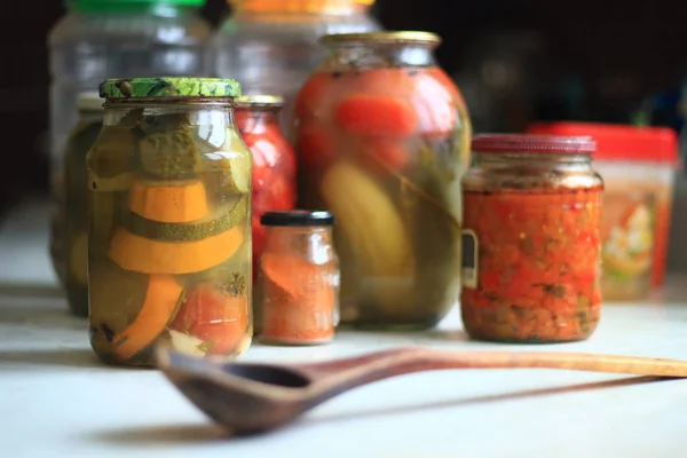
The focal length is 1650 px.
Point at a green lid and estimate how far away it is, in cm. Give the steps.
Location: (170, 87)
Edges: (100, 88), (239, 87)
Apparent size = √((239 - 100)² + (88 - 87)²) = 139 px
True size ≈ 8.5 cm
Depth = focal length · true size / apparent size = 1650 · 8.5 / 139 = 100.9 cm
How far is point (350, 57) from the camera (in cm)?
116.6
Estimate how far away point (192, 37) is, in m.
1.35
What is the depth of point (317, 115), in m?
1.15
